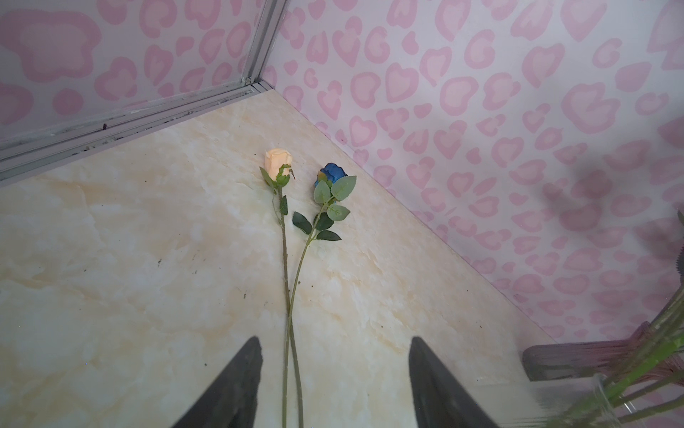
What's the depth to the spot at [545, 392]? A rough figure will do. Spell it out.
Twenty-five centimetres.
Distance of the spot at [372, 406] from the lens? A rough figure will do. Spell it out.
Thirty centimetres.
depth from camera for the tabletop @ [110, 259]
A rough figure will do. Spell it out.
Twenty-three centimetres.
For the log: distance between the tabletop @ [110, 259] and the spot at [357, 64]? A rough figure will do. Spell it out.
Fifty-three centimetres.
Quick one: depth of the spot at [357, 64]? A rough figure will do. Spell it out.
Fifty-three centimetres.
